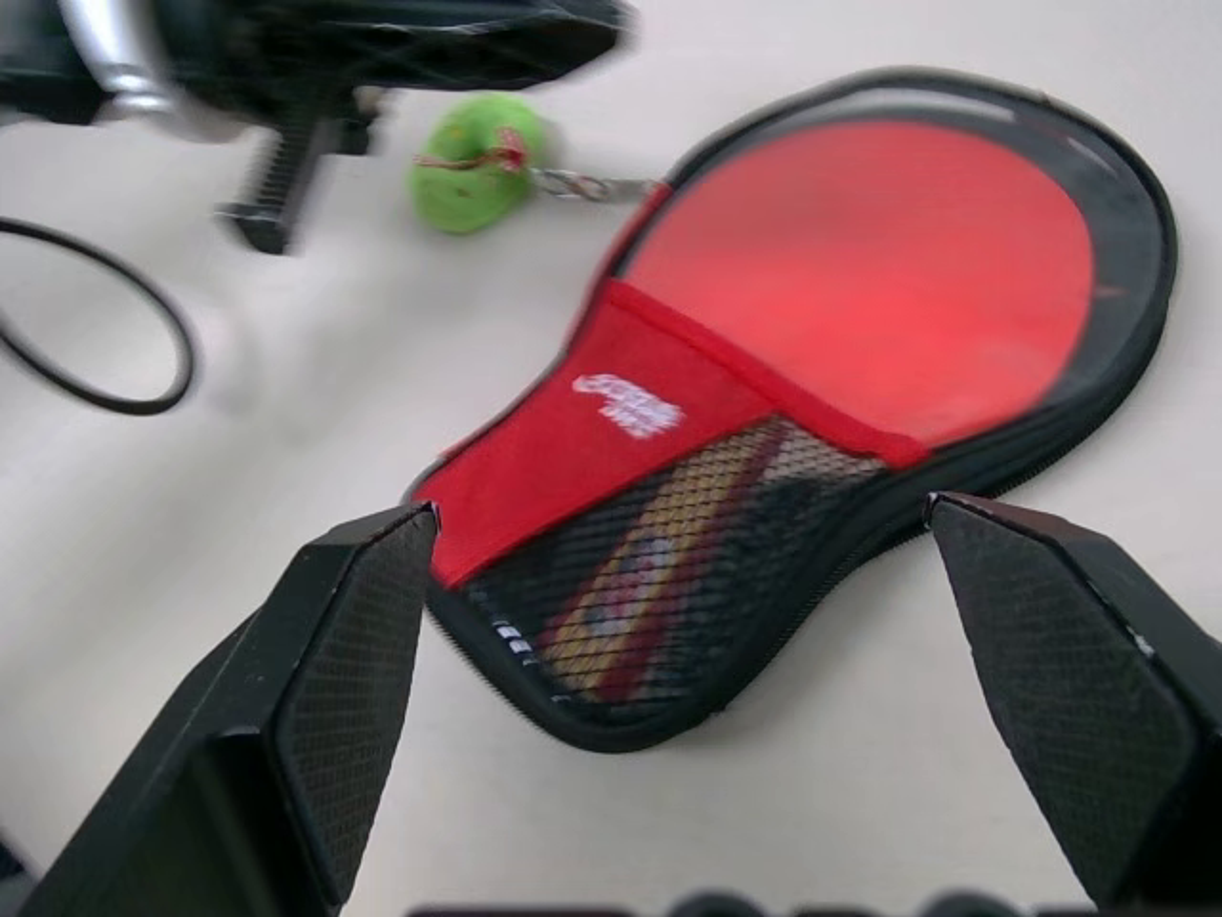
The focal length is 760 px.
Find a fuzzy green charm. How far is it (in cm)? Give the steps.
Pixel: (468, 176)
Endpoints: (437, 229), (522, 102)
Size in the image = √((522 − 437)² + (229 − 102)²) = 153 px
Real size ≈ 6.9 cm
Distance = focal length × real size ÷ size in the image = 760 × 6.9 ÷ 153 = 34.3 cm
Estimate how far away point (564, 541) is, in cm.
22.7
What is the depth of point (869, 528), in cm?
20.8
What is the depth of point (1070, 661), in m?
0.073
